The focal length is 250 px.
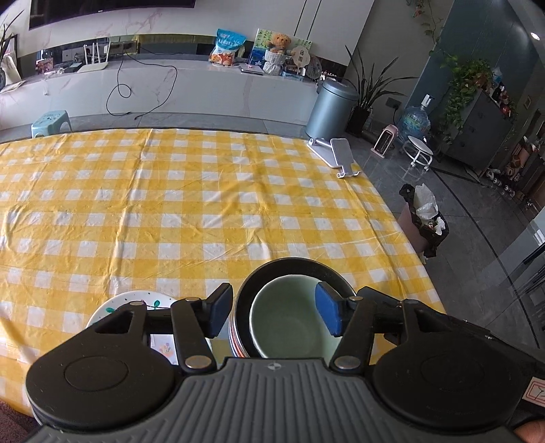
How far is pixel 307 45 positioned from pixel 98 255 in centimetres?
173.4

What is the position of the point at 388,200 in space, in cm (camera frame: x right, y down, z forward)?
(63.9, -14.8, 130.1)

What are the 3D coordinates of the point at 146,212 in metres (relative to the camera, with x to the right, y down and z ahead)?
(-0.187, -0.021, 0.346)

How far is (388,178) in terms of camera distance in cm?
148.1

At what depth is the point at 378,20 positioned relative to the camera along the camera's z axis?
4.166ft

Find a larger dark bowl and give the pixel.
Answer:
(300,268)

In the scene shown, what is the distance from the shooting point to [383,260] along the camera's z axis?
0.401 meters

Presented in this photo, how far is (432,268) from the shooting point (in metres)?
1.041

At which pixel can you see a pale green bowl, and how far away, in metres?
[290,320], 0.225 metres

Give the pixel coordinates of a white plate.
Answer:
(112,308)

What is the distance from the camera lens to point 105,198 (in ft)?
1.117

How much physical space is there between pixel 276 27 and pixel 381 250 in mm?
1572

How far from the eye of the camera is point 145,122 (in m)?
1.214

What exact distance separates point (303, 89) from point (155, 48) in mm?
1009

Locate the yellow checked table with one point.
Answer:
(204,191)

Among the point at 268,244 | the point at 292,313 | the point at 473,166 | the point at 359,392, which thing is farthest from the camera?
the point at 473,166

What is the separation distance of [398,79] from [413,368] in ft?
7.159

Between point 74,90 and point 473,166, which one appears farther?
point 473,166

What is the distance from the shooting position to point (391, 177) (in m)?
1.517

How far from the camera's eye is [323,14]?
3.997 feet

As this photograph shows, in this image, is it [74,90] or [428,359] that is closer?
[428,359]

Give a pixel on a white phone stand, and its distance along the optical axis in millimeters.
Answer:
[336,157], 538 millimeters
